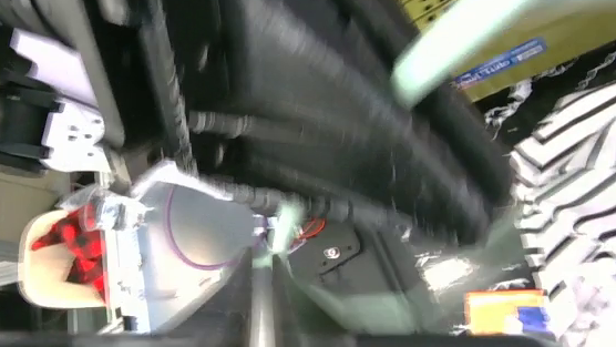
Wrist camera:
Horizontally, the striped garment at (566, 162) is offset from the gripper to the right.
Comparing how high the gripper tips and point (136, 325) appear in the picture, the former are higher.
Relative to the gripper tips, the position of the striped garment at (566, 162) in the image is higher.
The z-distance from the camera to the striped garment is 33.7 cm.
